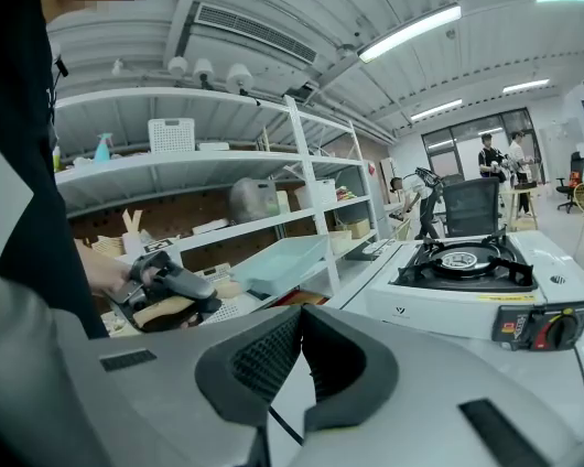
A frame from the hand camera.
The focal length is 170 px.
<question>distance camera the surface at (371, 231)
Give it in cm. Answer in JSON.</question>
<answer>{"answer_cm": 176.7}</answer>
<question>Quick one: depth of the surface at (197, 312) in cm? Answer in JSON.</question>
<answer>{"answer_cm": 21.8}</answer>
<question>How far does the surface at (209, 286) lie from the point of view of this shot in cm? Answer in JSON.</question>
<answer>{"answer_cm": 21.3}</answer>
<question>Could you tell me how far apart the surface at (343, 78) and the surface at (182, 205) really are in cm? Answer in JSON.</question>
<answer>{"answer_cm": 280.3}</answer>
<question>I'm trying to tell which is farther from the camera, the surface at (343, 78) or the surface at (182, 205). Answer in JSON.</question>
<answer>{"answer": "surface at (343, 78)"}</answer>
